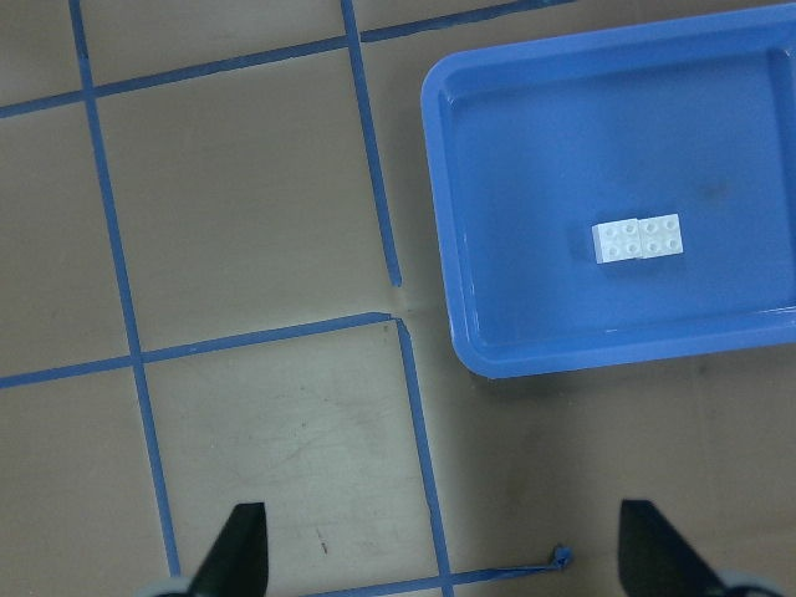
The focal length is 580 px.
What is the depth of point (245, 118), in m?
0.508
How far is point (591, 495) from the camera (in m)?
0.499
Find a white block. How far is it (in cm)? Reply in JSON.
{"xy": [662, 239], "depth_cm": 47.0}
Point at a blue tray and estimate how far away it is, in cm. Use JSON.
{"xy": [562, 136], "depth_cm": 49.2}
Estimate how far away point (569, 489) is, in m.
0.500
